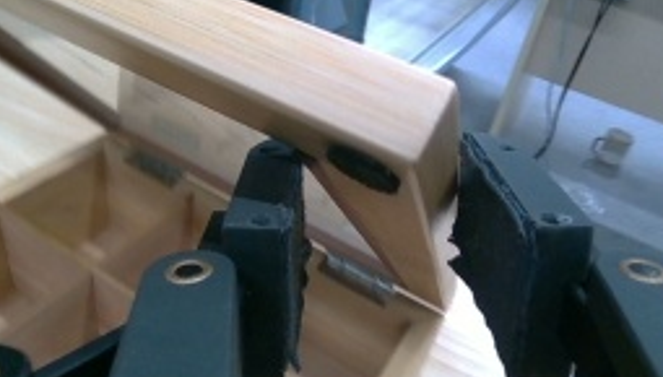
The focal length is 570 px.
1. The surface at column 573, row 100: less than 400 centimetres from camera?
yep
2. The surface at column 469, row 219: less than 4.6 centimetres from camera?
nope
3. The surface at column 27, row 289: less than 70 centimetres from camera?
yep
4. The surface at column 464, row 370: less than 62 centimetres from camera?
yep
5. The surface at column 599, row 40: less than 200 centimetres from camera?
yep
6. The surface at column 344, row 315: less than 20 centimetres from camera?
nope
